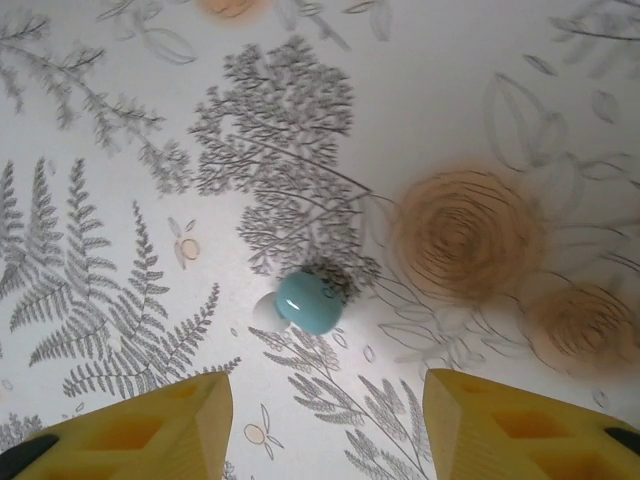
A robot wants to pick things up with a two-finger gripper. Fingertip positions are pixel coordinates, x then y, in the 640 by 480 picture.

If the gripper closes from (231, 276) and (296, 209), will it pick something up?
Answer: No

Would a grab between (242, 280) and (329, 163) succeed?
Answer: No

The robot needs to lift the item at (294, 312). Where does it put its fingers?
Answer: [[278, 336], [347, 261]]

